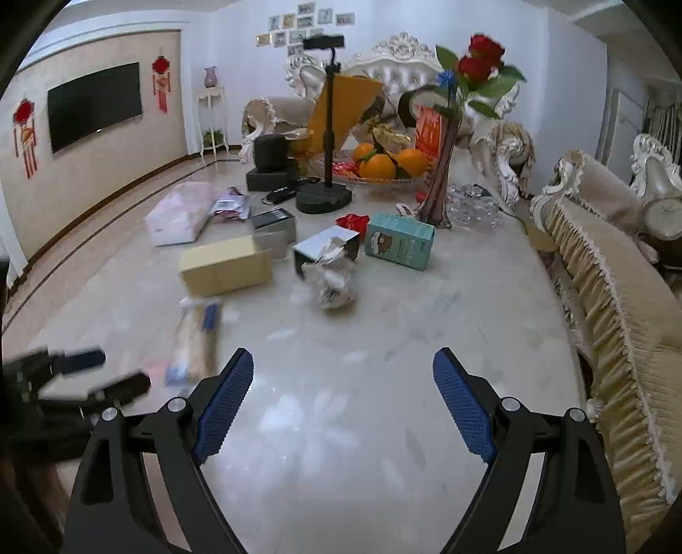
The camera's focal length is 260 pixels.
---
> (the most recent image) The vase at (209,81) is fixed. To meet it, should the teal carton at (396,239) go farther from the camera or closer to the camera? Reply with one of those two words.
farther
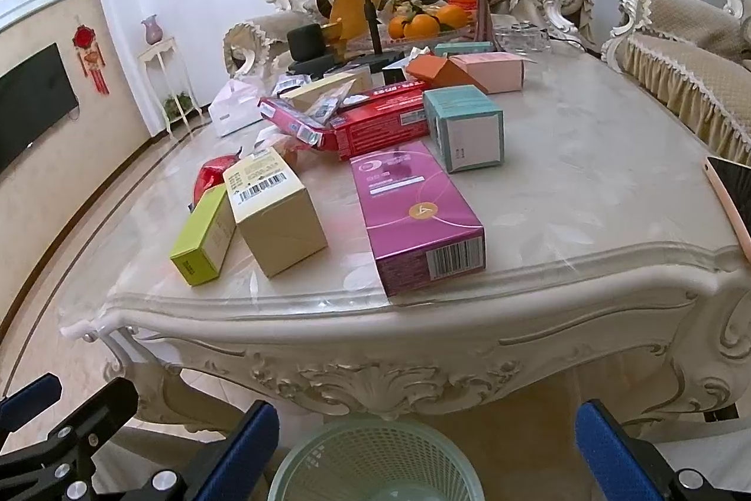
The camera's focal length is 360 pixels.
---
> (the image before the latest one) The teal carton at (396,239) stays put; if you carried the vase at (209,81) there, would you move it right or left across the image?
right
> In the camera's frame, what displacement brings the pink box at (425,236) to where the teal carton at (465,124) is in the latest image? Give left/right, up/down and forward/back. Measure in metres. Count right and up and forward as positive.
(0.028, 0.097, 0.064)
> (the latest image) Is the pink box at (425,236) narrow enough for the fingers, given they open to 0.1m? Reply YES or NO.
YES
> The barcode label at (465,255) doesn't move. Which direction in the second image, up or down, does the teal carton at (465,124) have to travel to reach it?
down
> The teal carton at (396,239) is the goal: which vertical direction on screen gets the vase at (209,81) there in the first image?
down
